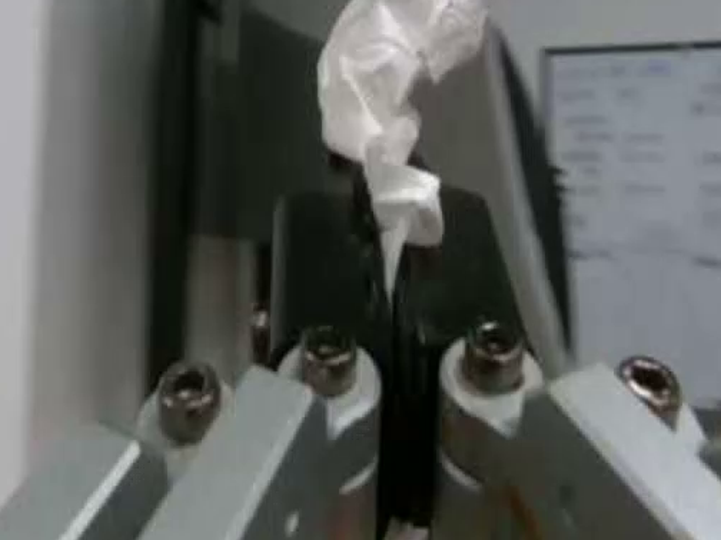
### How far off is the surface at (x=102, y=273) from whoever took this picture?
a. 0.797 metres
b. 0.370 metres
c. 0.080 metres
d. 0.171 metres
a. 0.797 metres

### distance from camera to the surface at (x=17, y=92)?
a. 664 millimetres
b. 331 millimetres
a. 664 millimetres

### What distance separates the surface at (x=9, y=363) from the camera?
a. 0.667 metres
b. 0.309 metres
a. 0.667 metres

